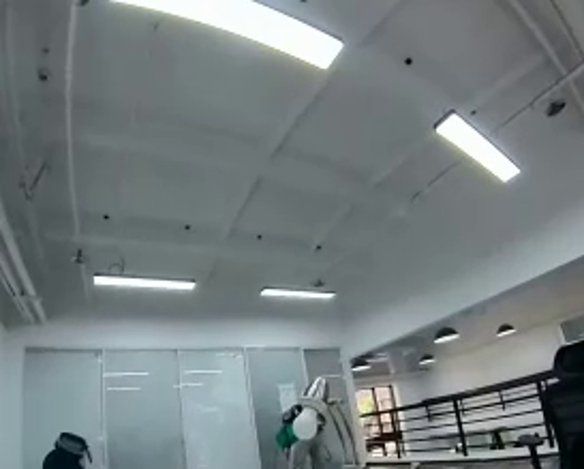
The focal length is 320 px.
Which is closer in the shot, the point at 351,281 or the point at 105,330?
the point at 105,330

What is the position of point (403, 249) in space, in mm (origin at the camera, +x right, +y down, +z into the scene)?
(1891, 208, 5371)

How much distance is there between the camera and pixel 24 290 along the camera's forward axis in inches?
124.08

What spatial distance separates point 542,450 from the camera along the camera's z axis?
9.354ft

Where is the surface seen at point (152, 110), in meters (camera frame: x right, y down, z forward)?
(-1.315, -1.237, 3.023)

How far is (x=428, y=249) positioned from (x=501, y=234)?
1.200m

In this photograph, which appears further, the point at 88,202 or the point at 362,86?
the point at 88,202

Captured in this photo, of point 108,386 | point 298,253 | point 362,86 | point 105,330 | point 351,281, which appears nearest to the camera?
point 362,86

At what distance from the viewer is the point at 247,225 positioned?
188.97 inches

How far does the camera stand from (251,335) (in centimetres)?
540.0

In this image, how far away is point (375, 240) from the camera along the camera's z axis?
5.570 meters

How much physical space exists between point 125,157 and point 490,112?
13.032 ft

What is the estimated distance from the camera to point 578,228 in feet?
10.214

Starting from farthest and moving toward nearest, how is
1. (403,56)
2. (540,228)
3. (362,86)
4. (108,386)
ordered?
(108,386), (540,228), (362,86), (403,56)

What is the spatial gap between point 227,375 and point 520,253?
4667mm

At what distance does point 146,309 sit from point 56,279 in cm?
149.9

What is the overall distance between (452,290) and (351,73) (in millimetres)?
3265

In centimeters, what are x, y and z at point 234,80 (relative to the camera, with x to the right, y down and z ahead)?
(-51.8, -142.7, 294.9)

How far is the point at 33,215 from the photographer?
3.056 meters

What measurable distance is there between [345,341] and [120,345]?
4214 millimetres

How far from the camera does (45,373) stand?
355.9cm

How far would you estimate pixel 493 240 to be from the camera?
404.7 cm

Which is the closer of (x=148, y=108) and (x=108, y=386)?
(x=148, y=108)
